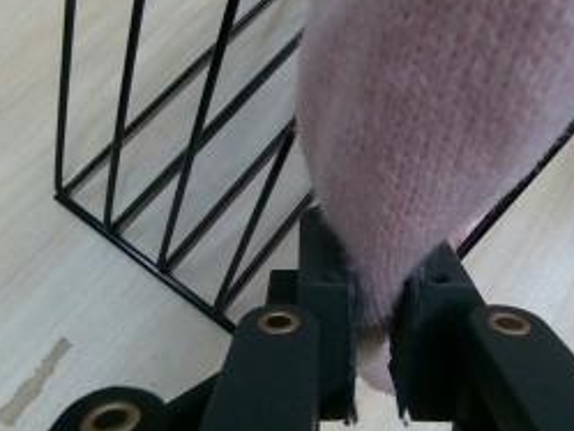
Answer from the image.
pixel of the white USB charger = not in the image
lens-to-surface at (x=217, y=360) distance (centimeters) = 22.5
